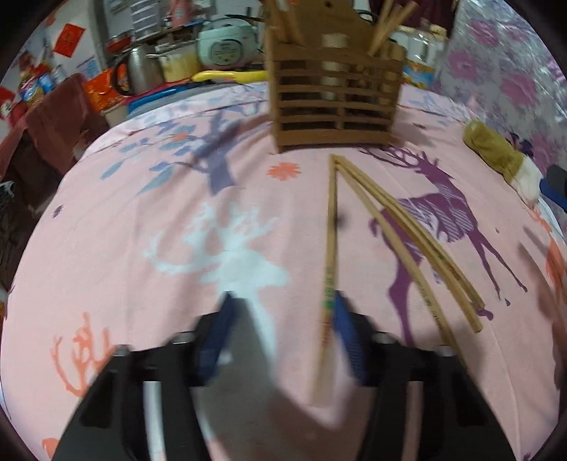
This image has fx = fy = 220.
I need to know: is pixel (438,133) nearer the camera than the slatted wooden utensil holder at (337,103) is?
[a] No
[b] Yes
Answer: [a] No
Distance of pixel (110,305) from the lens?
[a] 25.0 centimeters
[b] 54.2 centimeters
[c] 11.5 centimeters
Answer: [c] 11.5 centimeters
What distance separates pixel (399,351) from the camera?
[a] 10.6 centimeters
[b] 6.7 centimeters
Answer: [b] 6.7 centimeters
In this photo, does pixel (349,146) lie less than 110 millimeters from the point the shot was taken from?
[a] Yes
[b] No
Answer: [b] No
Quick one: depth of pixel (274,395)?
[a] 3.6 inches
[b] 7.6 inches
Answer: [a] 3.6 inches
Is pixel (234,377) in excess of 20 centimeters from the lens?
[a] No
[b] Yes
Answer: [a] No
